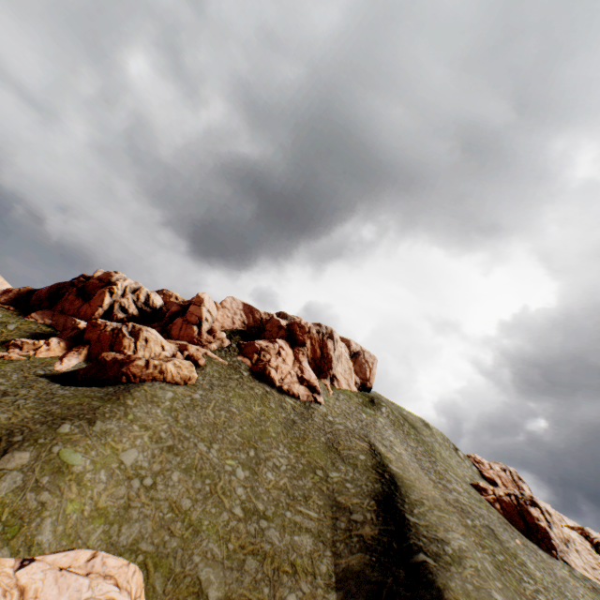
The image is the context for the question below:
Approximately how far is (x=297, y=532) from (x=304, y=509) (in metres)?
2.58

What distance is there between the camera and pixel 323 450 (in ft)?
112

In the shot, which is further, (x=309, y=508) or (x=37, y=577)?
(x=309, y=508)

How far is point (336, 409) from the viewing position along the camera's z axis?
47.2 meters

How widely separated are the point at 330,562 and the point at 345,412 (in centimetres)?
2782

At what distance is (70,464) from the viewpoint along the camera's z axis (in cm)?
1841

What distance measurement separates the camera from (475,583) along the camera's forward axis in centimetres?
1788

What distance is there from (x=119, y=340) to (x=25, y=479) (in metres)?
23.3

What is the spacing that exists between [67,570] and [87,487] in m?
8.12

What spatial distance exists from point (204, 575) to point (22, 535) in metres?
9.24

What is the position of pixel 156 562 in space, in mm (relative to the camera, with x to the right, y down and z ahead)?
(-7892, 14422, 16453)

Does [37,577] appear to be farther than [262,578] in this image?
No

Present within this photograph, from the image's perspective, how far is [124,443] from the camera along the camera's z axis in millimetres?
22109

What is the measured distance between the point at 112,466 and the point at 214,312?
3474 centimetres

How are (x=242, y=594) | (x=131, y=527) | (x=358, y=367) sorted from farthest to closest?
(x=358, y=367), (x=131, y=527), (x=242, y=594)

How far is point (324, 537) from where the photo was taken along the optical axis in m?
22.0

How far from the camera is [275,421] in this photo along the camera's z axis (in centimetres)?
3616

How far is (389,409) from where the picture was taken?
5772 cm

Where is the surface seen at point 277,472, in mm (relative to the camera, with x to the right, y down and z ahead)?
(-2046, 16063, 27859)

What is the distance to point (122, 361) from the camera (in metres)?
30.7

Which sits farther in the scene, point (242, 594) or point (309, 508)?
point (309, 508)

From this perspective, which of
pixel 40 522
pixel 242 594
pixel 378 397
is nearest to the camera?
pixel 40 522

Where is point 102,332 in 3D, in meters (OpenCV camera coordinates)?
(-25.10, 4.11, 38.16)
